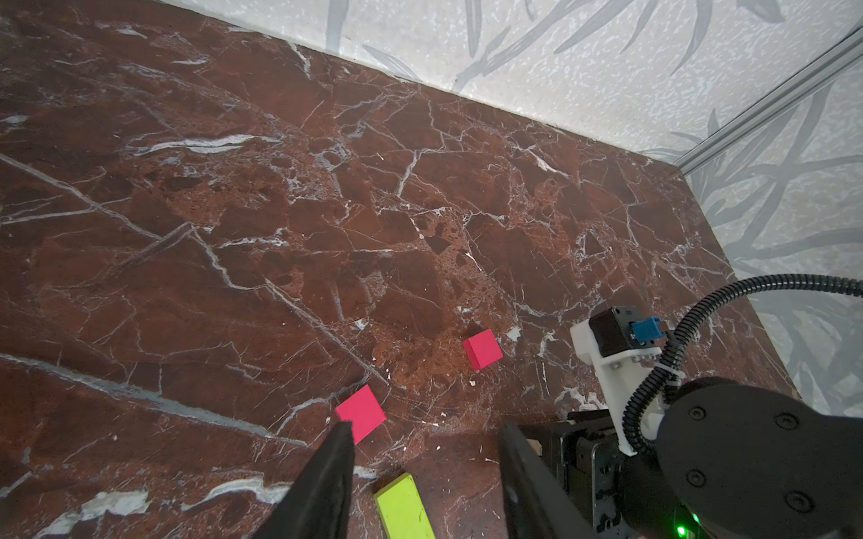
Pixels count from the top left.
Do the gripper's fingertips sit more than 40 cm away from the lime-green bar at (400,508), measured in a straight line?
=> no
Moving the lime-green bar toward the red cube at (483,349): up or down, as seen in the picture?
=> up
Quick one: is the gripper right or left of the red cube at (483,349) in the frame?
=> left
